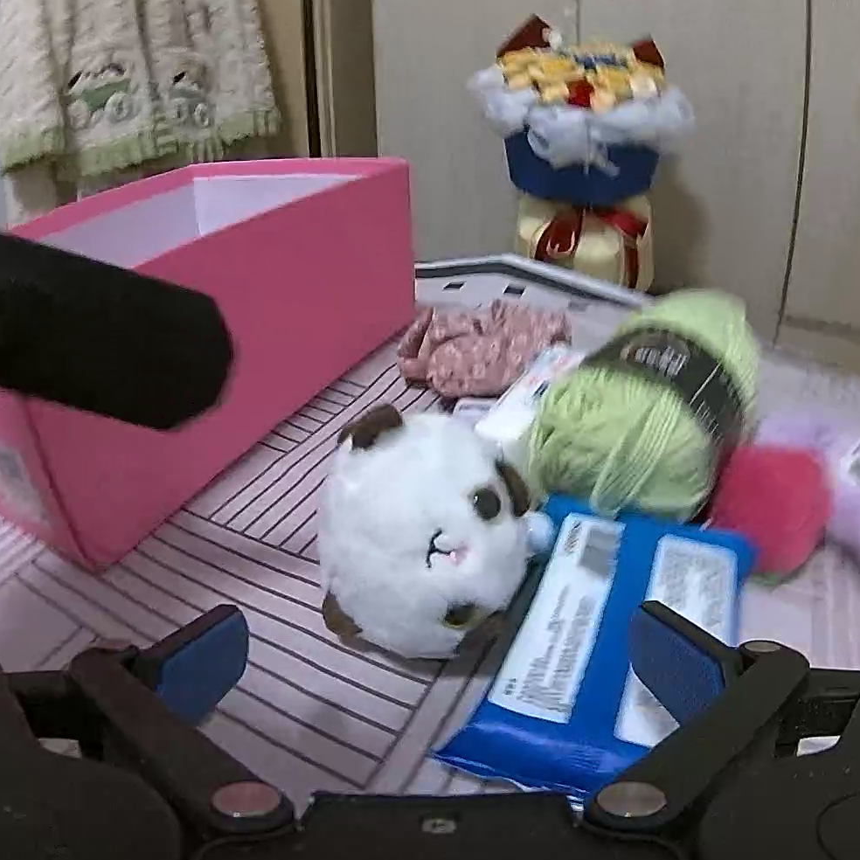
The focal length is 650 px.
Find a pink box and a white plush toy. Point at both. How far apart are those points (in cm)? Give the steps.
Pink box: pixel (302, 247), depth ≈ 31.3 cm
White plush toy: pixel (428, 531), depth ≈ 18.3 cm
Difference across the image ≈ 14.5 cm
Depth difference = 31.3 - 18.3 = 13.0 cm
Total distance = √(difference across the image² + depth difference²) = √(14.5² + 13.0²) = 19.5 cm
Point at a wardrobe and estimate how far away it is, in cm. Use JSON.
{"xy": [827, 7], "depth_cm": 63.9}
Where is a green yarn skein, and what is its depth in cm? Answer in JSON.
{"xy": [613, 440], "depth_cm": 23.8}
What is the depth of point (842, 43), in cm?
66.0
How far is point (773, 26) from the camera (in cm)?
69.6
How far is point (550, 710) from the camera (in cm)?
17.2
